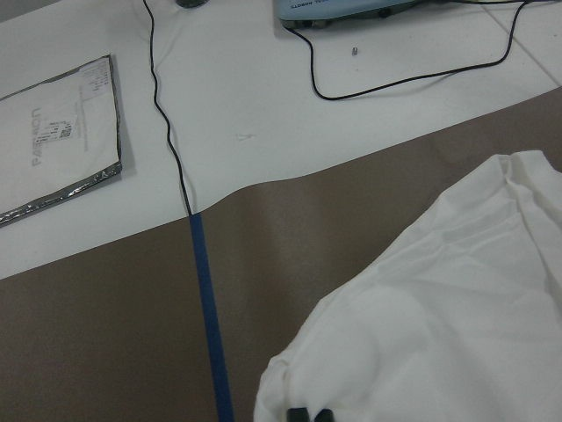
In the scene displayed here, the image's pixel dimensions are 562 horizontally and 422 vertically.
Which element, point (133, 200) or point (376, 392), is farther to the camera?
point (133, 200)

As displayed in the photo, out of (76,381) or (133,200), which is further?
(133,200)

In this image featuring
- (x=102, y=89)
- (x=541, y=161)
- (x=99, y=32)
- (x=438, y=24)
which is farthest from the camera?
(x=99, y=32)

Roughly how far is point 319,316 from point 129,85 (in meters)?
0.46

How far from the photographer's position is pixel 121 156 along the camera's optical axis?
47.7 centimetres

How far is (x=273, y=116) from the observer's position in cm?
45.2

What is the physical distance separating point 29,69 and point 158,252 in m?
0.47

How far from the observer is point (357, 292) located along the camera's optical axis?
0.24m

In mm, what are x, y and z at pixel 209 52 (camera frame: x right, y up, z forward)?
(-98, 218, 554)

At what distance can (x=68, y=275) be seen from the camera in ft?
1.06

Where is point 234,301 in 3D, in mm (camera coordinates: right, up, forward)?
(-35, -64, 301)

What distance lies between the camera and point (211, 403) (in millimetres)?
268

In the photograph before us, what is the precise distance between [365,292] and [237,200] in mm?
143

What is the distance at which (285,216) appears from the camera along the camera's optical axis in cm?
33.1

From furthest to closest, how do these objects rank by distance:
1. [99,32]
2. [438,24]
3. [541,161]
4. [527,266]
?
[99,32], [438,24], [541,161], [527,266]

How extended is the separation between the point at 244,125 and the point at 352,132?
0.13 metres

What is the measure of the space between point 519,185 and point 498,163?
2.0 cm

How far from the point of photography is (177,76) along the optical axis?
54.1 centimetres

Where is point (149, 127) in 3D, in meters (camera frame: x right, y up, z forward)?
(-0.163, 0.107, 0.504)

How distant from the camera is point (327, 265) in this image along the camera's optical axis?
30.8 centimetres

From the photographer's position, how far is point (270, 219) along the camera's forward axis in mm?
331

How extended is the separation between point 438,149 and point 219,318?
228 millimetres

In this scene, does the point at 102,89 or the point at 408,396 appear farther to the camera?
the point at 102,89
